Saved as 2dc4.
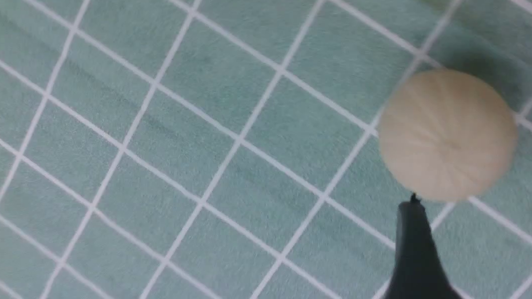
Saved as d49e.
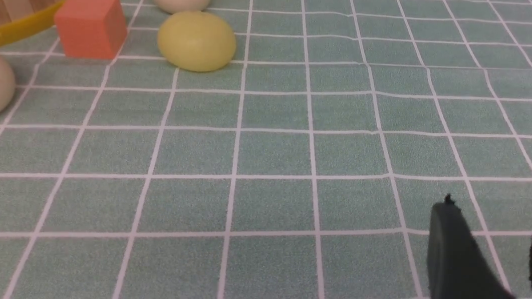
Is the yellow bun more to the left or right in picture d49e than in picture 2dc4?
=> left
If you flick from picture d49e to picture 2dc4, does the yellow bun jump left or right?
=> right
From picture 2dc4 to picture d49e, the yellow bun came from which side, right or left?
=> right
